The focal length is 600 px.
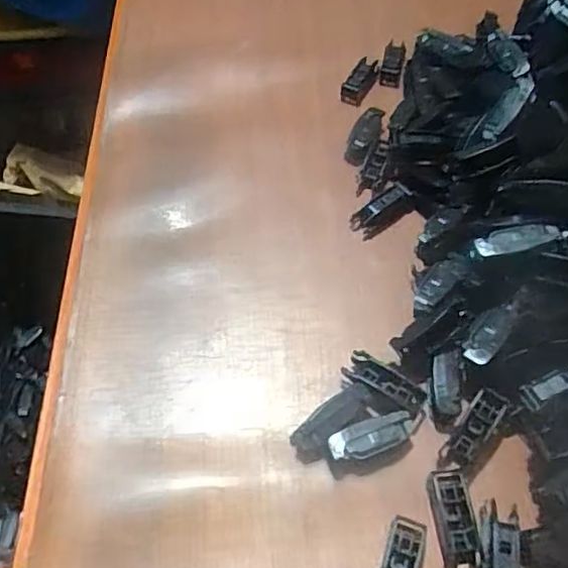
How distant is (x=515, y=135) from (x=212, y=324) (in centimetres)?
24.0

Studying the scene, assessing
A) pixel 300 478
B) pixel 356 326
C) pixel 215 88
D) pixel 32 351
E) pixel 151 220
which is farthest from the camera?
pixel 32 351

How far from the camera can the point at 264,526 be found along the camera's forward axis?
0.316 meters

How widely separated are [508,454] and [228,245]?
21.6 cm

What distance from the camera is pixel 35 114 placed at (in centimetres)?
98.4

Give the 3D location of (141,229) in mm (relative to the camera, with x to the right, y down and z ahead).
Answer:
(-99, -38, 415)

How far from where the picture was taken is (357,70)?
0.503m

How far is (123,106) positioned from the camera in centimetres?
48.4

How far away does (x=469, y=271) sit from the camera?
13.99 inches

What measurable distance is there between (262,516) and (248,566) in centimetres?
2.4

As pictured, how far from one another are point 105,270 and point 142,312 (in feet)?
0.132

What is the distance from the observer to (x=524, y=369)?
0.335 metres

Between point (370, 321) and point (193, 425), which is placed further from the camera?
point (370, 321)

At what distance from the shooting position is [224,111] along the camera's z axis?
19.07 inches

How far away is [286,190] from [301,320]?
110 mm

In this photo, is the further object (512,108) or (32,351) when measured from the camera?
(32,351)

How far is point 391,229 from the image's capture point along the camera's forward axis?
16.90 inches

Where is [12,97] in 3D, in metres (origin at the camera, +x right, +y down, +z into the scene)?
(-0.435, -0.300, 0.949)

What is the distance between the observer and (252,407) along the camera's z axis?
1.149 ft

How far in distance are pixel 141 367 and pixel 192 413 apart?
0.043 metres

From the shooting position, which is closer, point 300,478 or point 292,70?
point 300,478

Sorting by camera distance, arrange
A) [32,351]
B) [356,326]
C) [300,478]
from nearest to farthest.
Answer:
[300,478] → [356,326] → [32,351]

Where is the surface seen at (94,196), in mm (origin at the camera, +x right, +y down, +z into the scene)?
(-136, -63, 428)
